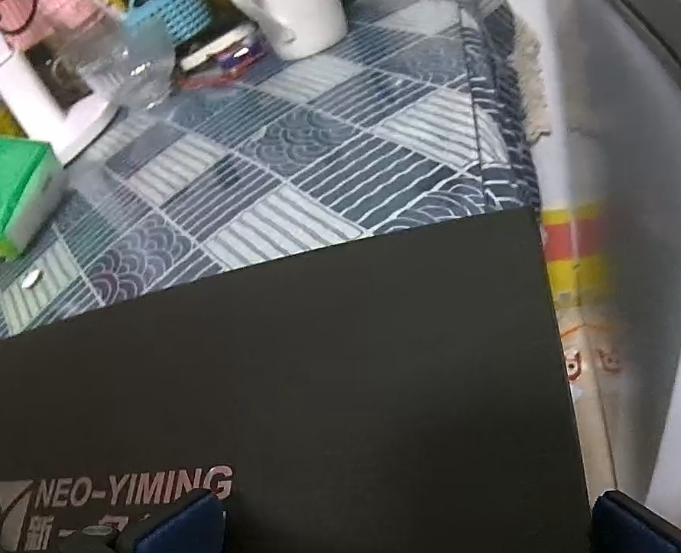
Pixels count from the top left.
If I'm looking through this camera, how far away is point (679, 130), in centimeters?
~28 centimeters

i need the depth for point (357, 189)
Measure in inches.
~12 inches

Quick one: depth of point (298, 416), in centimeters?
~16 centimeters

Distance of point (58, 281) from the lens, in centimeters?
~37 centimeters

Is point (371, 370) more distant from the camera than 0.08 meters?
Yes

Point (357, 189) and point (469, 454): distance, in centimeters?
~20 centimeters

